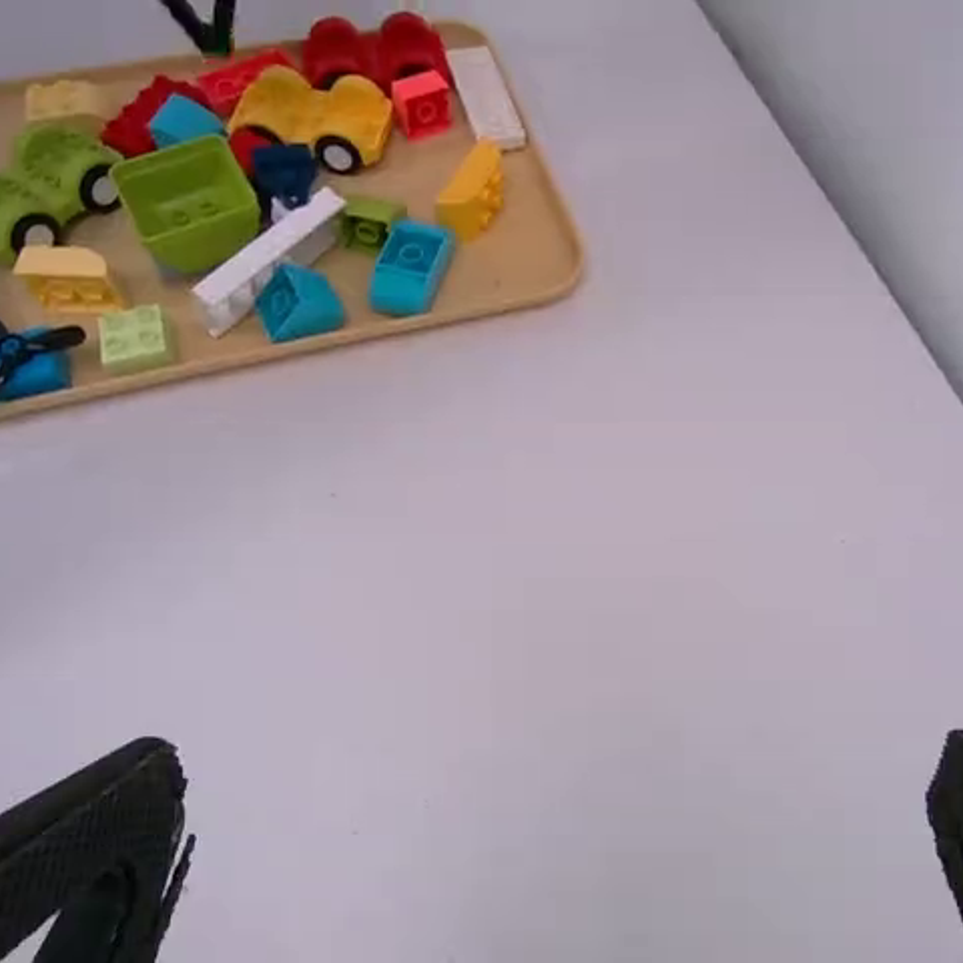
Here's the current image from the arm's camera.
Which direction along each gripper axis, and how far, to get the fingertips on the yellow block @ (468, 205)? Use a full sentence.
Getting the fingertips onto the yellow block @ (468, 205) requires moving 55 millimeters left, 23 millimeters up and 410 millimeters forward.
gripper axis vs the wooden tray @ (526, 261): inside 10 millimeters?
No.
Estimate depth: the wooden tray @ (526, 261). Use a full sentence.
Looking through the camera, the wooden tray @ (526, 261) is about 472 millimeters away.
